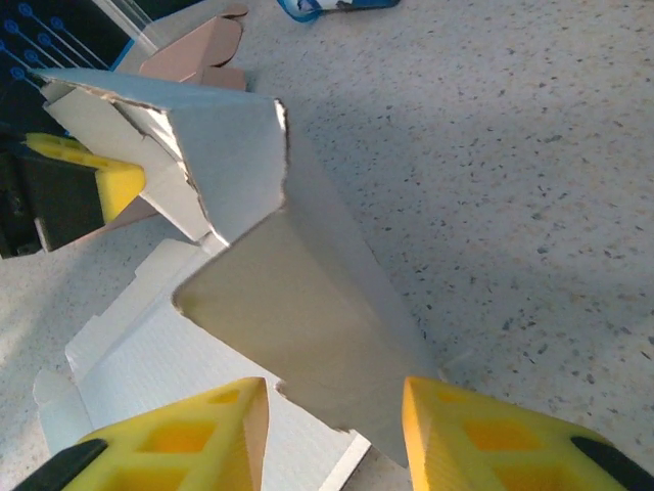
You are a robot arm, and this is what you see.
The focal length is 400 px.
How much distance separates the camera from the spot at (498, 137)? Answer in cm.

21.1

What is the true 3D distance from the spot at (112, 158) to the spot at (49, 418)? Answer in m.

0.203

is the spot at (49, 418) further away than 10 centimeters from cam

yes

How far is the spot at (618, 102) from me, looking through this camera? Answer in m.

0.185

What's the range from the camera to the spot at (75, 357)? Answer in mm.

324

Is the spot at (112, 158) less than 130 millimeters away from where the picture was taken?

no

